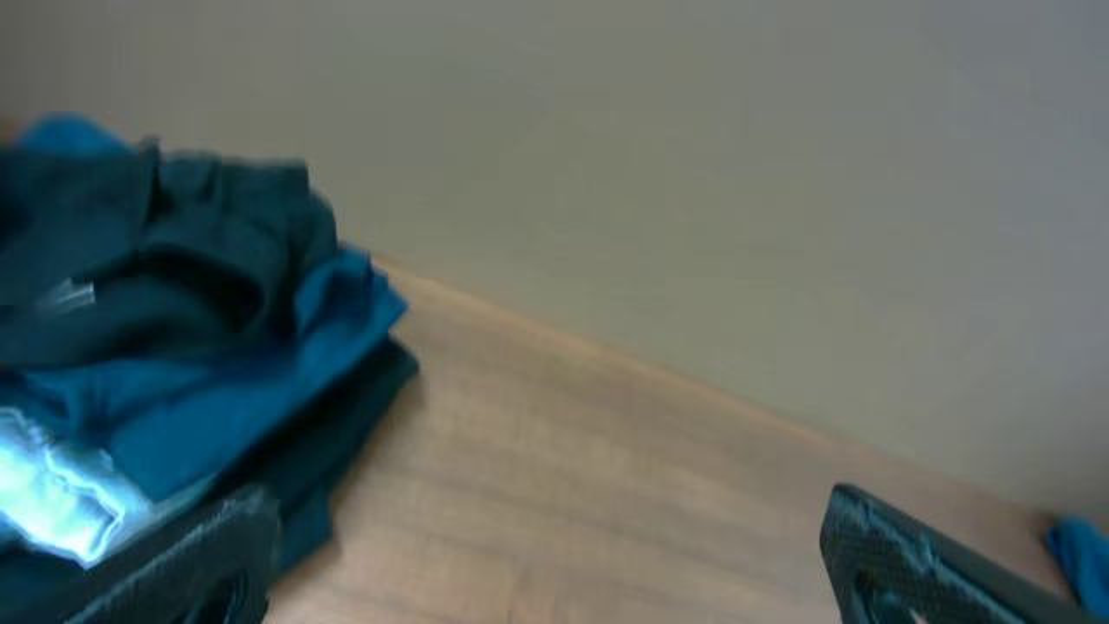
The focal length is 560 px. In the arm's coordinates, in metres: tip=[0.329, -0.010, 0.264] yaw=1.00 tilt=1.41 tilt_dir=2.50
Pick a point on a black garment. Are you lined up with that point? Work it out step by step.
Black garment: pixel (194, 234)
Spot straight below the gripper: below the image
Gap right in the image ~ -0.156 m
Gap up in the image ~ 0.209 m
Image right, in the arm's axes = (cos(yaw), sin(yaw)) = (cos(1.00), sin(1.00)) = (0.540, 0.841)
Image up, in the arm's axes = (-sin(yaw), cos(yaw)) = (-0.841, 0.540)
Move = gap right * image right + gap up * image up = -0.156 * (0.540, 0.841) + 0.209 * (-0.841, 0.540) = (-0.260, -0.018) m
New position = tip + move = (0.329, -0.010) + (-0.260, -0.018) = (0.069, -0.028) m
Length of the move = sqrt((-0.260)**2 + (-0.018)**2) = 0.261 m
Lined up (within 0.02 m)? 0.261 >= 0.02, so no
